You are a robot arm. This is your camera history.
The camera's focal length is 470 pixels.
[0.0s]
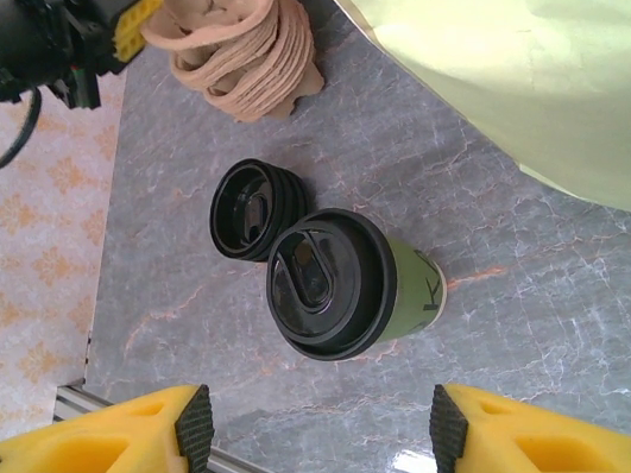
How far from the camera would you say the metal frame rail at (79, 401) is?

~66.7 cm

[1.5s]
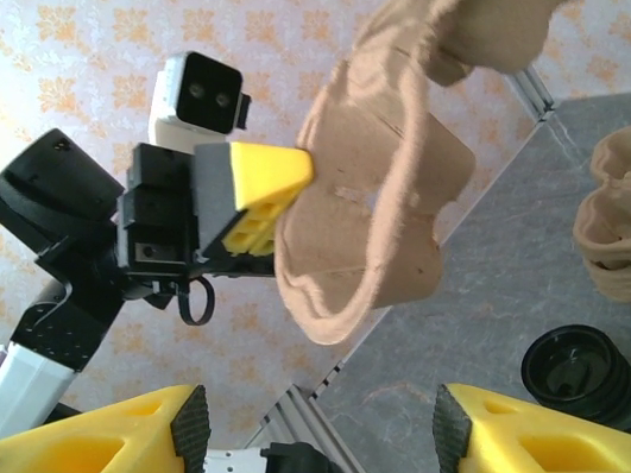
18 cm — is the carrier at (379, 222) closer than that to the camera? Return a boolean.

True

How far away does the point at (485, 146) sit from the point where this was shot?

~90.7 cm

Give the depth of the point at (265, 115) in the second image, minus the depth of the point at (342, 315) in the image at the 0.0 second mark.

49.5 cm

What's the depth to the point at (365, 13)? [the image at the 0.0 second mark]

~13.2 cm

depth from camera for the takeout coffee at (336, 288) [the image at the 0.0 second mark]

~25.7 cm

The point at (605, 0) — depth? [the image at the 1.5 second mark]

~67.1 cm

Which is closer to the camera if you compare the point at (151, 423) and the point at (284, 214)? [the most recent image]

The point at (151, 423)

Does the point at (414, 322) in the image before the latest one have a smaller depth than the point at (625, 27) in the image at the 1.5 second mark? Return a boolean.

True

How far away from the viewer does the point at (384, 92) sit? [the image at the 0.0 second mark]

~39.9 cm

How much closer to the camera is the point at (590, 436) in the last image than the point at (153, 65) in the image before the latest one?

59.0 cm

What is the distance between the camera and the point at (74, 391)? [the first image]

~68.7 cm

